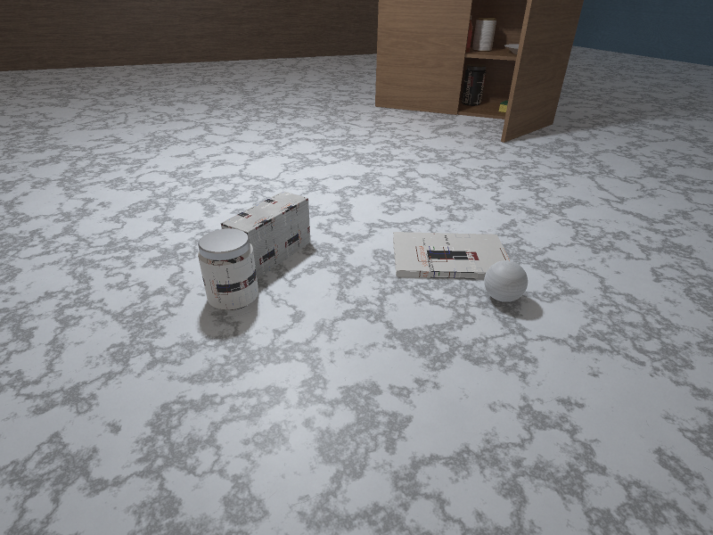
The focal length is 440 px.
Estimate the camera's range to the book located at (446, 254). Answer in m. 0.818m
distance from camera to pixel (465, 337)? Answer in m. 0.645m
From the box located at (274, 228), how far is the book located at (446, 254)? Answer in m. 0.315m
